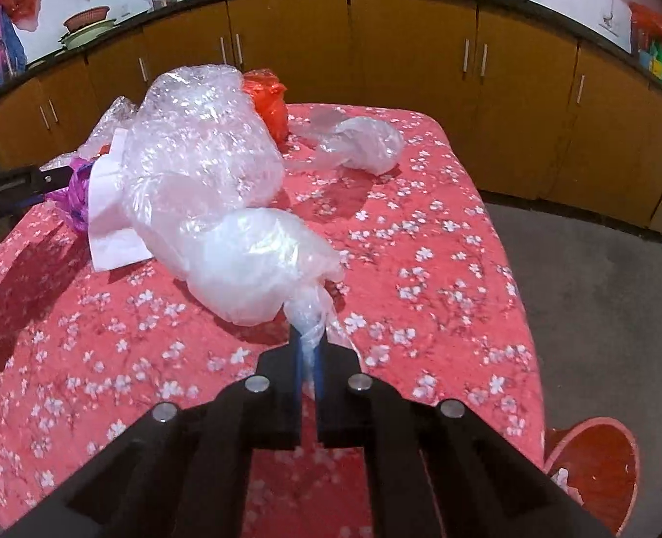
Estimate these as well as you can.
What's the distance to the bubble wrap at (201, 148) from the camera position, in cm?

15.7 centimetres, roughly.

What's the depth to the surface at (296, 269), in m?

That's 0.113 metres.

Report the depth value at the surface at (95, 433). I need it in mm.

Looks like 103 millimetres.

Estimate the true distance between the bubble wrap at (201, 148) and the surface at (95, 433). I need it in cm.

17.7 centimetres or so.

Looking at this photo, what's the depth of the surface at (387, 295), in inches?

I'd estimate 6.6 inches.

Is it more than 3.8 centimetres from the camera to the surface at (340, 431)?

Yep.

